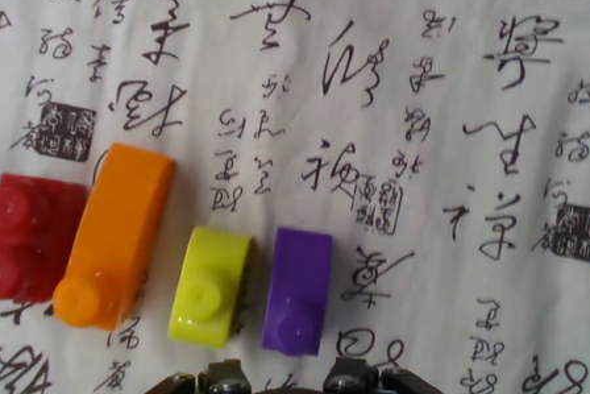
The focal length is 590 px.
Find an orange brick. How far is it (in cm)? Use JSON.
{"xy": [116, 235], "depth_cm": 30.4}
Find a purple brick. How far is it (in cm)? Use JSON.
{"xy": [299, 290], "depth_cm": 30.6}
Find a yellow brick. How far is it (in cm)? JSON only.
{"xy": [210, 286], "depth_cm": 28.6}
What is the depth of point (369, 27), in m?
0.345
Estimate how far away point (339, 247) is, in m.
0.344
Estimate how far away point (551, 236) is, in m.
0.346
